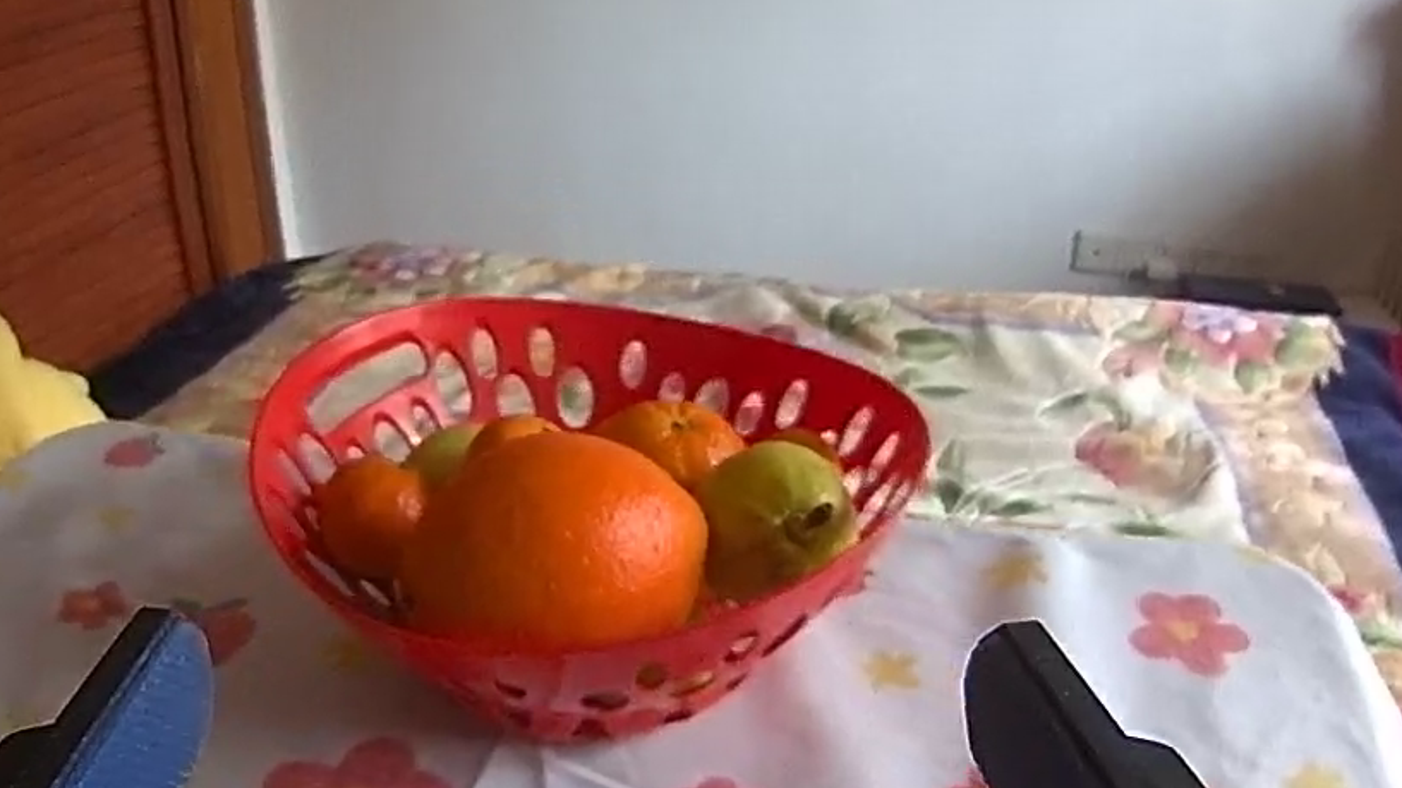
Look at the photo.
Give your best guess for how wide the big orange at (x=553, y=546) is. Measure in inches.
3.3 inches
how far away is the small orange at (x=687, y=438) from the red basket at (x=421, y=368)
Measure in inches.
5.3 inches
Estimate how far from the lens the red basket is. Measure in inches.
18.2 inches
